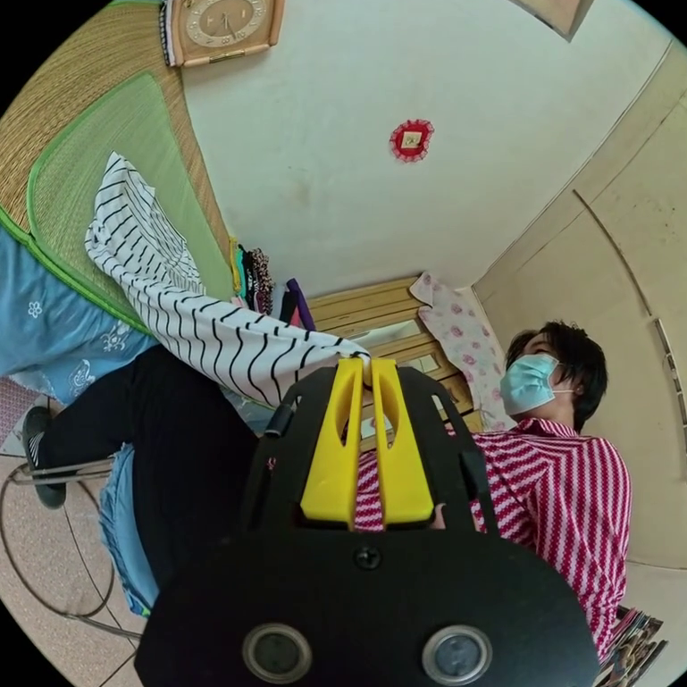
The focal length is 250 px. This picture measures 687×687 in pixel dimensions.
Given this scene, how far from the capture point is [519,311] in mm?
2314

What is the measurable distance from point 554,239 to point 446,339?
1.484 m

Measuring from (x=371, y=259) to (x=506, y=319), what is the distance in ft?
5.904

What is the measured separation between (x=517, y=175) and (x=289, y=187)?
158.7 centimetres

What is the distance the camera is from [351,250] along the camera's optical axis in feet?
5.819

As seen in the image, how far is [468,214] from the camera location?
1681 millimetres

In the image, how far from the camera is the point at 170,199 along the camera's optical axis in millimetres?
526

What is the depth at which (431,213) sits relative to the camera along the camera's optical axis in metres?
1.599

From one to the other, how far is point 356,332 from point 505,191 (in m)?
1.663

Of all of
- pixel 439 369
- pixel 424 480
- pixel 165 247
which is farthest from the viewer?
pixel 439 369

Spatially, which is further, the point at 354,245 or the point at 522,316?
the point at 522,316

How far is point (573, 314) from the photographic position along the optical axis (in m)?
1.672

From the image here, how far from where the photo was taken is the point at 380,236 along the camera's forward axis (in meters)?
1.713

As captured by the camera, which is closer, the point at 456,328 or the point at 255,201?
the point at 255,201

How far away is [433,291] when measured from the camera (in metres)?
2.262

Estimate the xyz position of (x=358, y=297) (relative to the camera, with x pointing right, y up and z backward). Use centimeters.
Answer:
(13.1, 40.3, -218.8)

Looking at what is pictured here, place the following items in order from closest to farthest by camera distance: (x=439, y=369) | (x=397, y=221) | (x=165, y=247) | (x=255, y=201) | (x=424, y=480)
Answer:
(x=424, y=480) → (x=165, y=247) → (x=255, y=201) → (x=397, y=221) → (x=439, y=369)

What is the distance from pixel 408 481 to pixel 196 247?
91.0 cm

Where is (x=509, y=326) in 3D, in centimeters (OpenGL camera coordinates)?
(190.2, 23.3, -248.8)

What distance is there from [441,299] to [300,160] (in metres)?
1.725

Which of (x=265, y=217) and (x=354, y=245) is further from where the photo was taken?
(x=354, y=245)

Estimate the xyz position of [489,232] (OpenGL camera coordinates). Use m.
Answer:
(1.311, 1.055, -1.952)

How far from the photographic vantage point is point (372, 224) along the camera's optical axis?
158.3 centimetres
